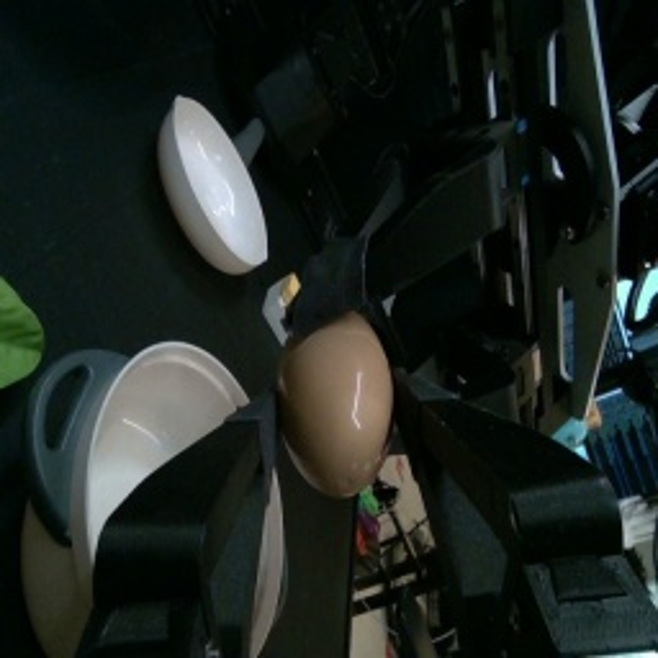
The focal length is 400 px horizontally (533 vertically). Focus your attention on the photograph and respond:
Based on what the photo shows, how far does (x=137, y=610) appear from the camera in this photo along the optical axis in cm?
6.9

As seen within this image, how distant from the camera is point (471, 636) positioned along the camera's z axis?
98mm

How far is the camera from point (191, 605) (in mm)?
69

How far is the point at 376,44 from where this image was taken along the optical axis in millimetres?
461

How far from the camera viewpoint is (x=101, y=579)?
6.8 centimetres
